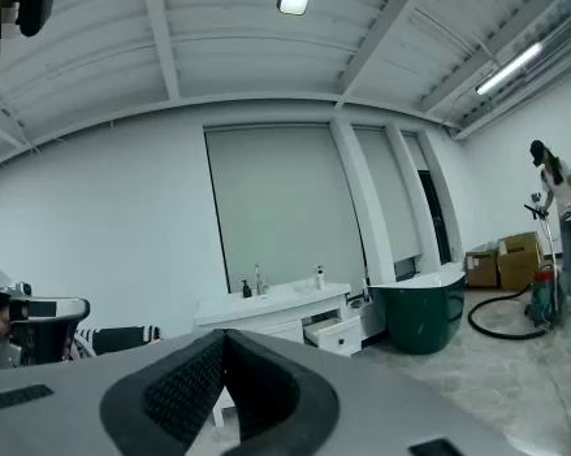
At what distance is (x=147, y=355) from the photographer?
0.212ft

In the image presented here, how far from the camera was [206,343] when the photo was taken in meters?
0.087

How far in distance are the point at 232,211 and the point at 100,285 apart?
1481 millimetres

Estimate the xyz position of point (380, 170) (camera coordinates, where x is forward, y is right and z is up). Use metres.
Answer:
(2.780, 1.379, 0.801)

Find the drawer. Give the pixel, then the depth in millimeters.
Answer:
(342, 333), 1162 millimeters

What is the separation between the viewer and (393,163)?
2.938 metres

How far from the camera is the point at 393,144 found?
2934 mm

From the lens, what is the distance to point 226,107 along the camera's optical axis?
6.562 feet

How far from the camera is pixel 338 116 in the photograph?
8.278ft

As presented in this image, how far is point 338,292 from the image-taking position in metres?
1.447

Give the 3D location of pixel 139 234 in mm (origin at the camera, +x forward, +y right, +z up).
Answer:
(1464, -1309, -59)

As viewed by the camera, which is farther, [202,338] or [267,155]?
[267,155]

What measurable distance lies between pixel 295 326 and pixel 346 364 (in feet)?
4.469

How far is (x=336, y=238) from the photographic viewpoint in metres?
2.302

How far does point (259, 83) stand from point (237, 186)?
1.208 metres

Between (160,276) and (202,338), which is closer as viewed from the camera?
(202,338)

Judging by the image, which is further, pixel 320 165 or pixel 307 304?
pixel 320 165

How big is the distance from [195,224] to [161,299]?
0.764 meters

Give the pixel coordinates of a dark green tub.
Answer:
(418, 308)
